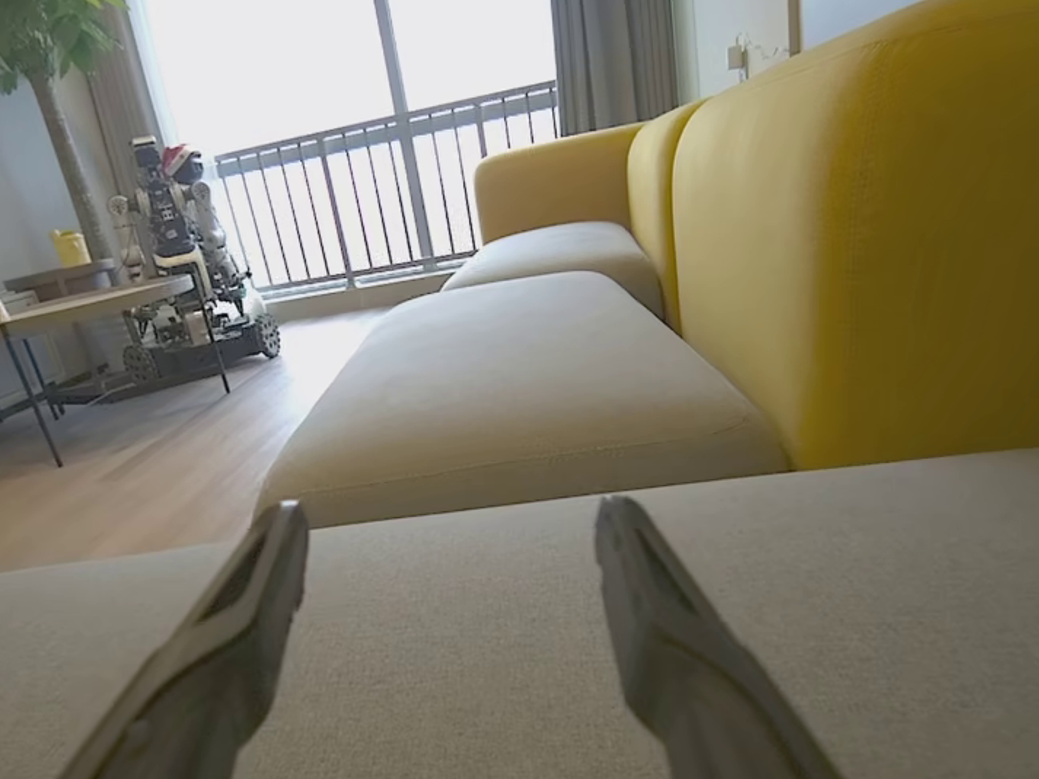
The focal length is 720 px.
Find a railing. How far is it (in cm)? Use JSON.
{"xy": [344, 200], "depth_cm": 360.1}
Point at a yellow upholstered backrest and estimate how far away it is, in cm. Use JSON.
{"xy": [959, 181], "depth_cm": 51.4}
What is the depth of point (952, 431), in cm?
56.4
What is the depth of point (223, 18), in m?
3.50
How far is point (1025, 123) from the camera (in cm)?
48.8
